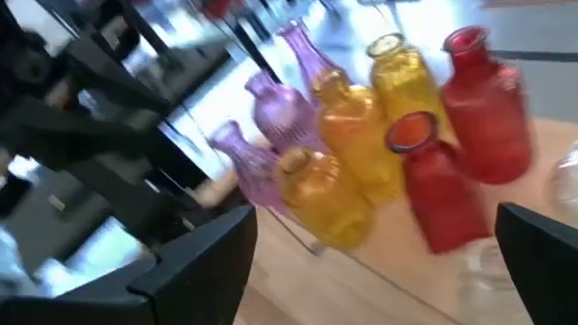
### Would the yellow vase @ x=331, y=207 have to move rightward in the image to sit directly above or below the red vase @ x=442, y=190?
yes

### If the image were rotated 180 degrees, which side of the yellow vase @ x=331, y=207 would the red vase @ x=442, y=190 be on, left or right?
left

